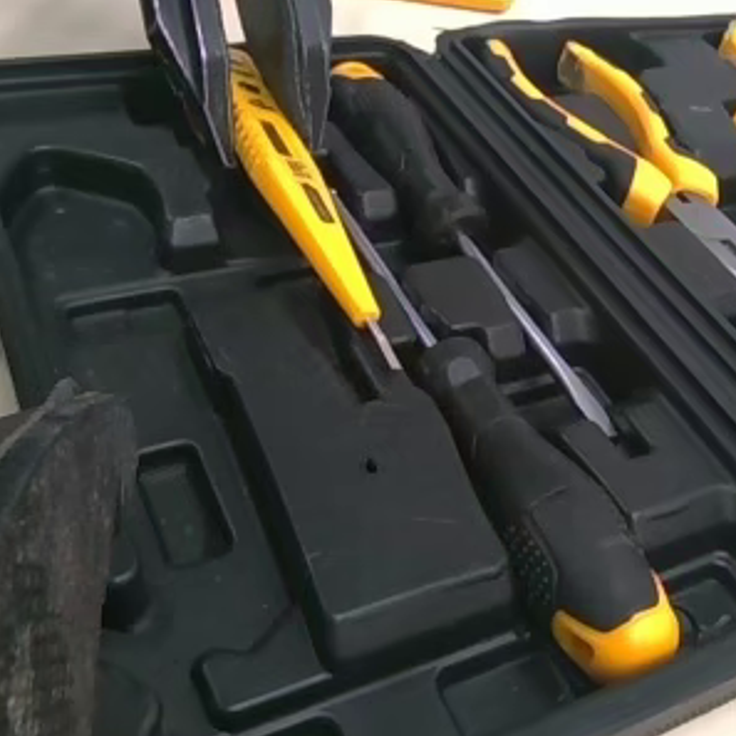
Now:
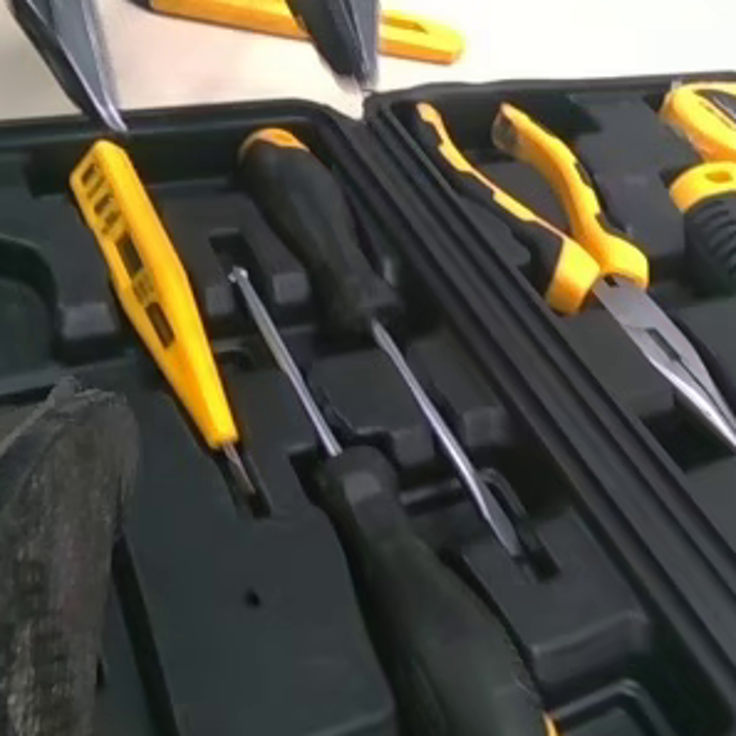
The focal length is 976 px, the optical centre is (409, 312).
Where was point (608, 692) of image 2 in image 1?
[701, 562]
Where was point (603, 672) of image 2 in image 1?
[698, 540]
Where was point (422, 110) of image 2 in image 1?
[492, 45]
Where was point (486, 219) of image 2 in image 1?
[561, 141]
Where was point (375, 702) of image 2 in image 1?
[489, 556]
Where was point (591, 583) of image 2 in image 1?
[683, 459]
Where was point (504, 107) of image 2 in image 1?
[569, 44]
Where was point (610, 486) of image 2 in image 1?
[697, 373]
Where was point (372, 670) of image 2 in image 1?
[486, 530]
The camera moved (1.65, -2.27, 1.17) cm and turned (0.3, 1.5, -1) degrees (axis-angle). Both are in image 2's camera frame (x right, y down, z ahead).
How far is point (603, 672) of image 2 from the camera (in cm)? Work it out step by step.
Same point in image 1: (698, 540)
Lens distortion: small
With the camera's turn undone = (698, 540) rotated by (-0.3, -1.5, 1) degrees = (667, 548)
Shift in y = 548 - 672 = -124 px
Pixels from centre = 548 - 312 = 236 px
Depth = (focal length × move down - pixels from centre × move ahead) / shift = (976 × (-2.27) - 236 × 1.17) / (-124) = (-2215.52 - 276.12) / (-124) = -2491.64 / (-124) = 20.1 cm
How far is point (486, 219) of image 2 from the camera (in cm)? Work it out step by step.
Same point in image 1: (561, 141)
Lens distortion: small
With the camera's turn undone = (561, 141) rotated by (-0.3, -1.5, 1) degrees = (538, 149)
Shift in y = 149 - 219 = -70 px
Pixels from centre = 149 - 312 = -163 px
Depth = (focal length × move down - pixels from centre × move ahead) / shift = (976 × (-2.27) - (-163) × 1.17) / (-70) = (-2215.52 - (-190.71)) / (-70) = -2024.81 / (-70) = 28.9 cm
